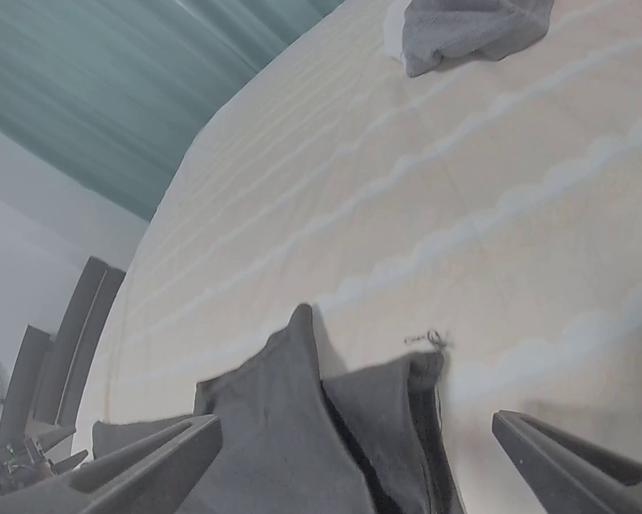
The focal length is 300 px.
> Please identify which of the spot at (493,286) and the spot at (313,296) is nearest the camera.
spot at (493,286)
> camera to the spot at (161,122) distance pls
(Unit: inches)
65.4
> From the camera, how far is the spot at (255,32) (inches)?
47.5
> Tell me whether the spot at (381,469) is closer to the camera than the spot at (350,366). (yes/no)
Yes
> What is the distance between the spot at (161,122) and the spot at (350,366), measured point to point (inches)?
79.4
